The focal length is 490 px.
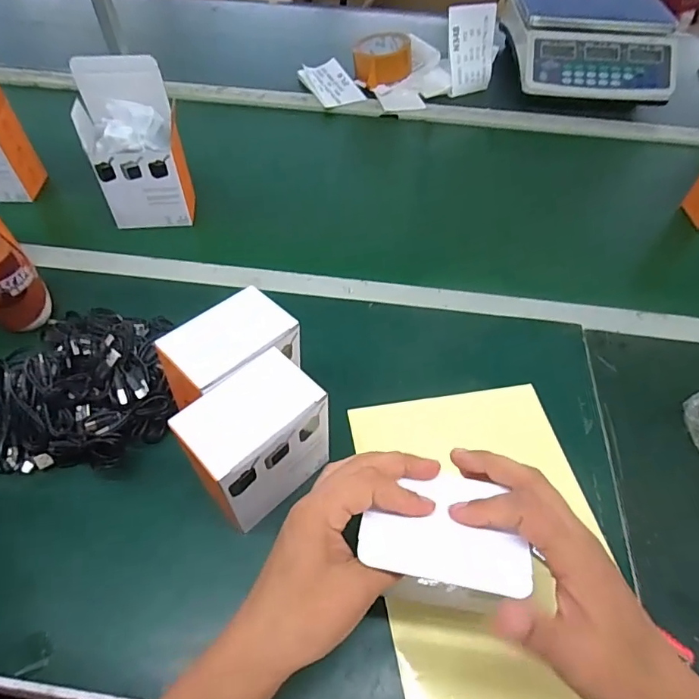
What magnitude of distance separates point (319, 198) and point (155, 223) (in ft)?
1.186

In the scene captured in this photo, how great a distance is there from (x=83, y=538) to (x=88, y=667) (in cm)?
10.0

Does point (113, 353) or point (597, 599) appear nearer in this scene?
point (597, 599)

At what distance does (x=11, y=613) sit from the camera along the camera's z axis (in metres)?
0.367

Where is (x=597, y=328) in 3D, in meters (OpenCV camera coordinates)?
(0.280, -0.024, 0.552)

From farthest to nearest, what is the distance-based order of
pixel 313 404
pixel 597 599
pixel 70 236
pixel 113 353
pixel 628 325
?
1. pixel 70 236
2. pixel 628 325
3. pixel 113 353
4. pixel 313 404
5. pixel 597 599

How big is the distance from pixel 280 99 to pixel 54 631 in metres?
0.796

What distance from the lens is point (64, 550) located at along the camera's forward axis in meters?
0.404

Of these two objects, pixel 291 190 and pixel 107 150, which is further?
pixel 291 190

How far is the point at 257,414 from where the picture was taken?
0.354m

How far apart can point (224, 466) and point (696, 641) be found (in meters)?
0.372

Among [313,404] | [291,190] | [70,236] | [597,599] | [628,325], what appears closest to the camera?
[597,599]

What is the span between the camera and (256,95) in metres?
0.831

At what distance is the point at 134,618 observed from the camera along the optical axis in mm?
383

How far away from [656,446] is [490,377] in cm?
16.8

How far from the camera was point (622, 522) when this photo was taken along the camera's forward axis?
1.381ft

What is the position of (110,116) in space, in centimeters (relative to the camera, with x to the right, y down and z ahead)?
(-26.9, -26.3, 54.6)

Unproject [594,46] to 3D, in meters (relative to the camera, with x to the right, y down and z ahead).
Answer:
(0.399, -0.495, 0.798)

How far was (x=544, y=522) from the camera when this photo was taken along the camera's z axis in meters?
0.267

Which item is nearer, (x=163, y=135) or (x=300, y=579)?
(x=300, y=579)

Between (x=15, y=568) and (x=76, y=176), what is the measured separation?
593mm

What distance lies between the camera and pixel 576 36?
796 mm

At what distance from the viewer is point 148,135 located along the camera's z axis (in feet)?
1.819
